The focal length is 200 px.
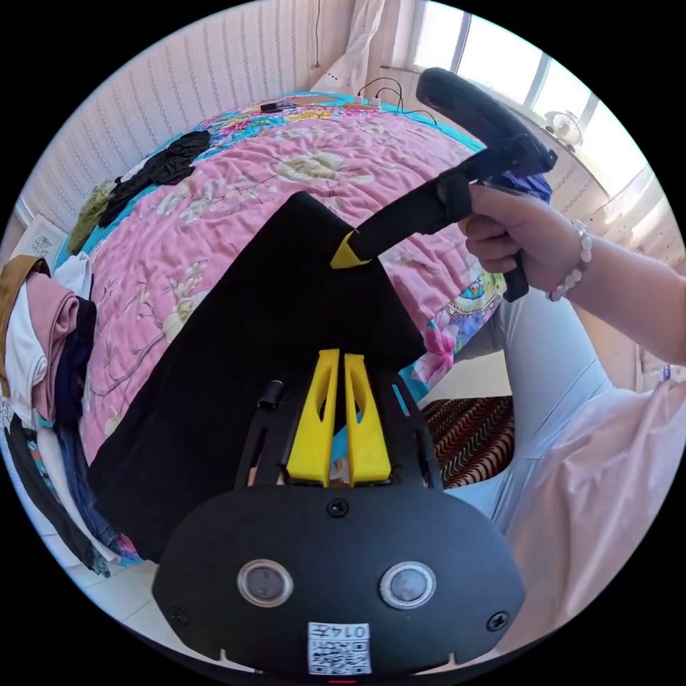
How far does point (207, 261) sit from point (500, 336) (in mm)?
685

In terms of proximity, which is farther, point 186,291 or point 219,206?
point 219,206

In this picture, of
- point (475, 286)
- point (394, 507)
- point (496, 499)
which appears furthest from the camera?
point (475, 286)

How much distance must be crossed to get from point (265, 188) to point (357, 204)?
9.21 inches

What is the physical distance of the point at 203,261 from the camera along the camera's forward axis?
29.1 centimetres

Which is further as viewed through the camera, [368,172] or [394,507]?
[368,172]

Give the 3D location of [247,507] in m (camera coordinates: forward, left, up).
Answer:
(0.043, 0.028, -0.045)

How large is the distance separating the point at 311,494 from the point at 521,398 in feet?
1.44

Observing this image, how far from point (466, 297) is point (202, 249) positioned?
0.51 meters

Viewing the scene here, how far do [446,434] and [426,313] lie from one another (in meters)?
0.41

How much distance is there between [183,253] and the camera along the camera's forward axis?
0.30m

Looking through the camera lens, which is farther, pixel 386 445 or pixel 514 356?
pixel 514 356

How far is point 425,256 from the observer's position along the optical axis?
0.31 metres

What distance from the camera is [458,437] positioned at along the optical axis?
45.2cm

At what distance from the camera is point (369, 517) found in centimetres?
4.3

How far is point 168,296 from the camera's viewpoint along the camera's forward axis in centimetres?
26.4

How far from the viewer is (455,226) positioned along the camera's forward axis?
13.28 inches

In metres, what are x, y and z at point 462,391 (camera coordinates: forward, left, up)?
(0.868, -0.570, -0.202)

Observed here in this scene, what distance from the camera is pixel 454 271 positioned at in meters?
0.32

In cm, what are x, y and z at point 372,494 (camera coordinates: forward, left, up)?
(4.8, -0.8, -4.1)

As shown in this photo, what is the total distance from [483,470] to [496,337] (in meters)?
0.37

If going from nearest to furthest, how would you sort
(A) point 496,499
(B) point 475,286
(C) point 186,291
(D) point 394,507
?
1. (D) point 394,507
2. (A) point 496,499
3. (C) point 186,291
4. (B) point 475,286

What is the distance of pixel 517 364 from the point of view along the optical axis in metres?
0.33
